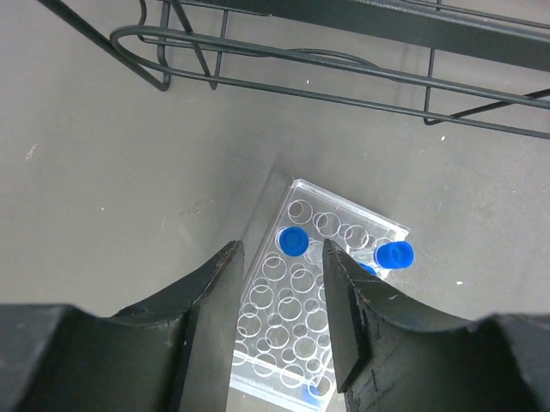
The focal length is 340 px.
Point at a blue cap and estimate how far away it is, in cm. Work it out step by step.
Location: (293, 239)
Opposite edges: (283, 230), (304, 252)
Span in pixels = sqrt((304 - 283)**2 + (252 - 230)**2) = 30 px
Actual span ~ 1.3 cm
Distance = focal length * actual span / span in pixels = 340 * 1.3 / 30 = 14.7 cm
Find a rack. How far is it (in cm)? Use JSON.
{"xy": [510, 40], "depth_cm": 8.3}
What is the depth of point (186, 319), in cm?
7.1
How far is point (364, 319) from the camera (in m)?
0.075
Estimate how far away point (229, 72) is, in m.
0.228
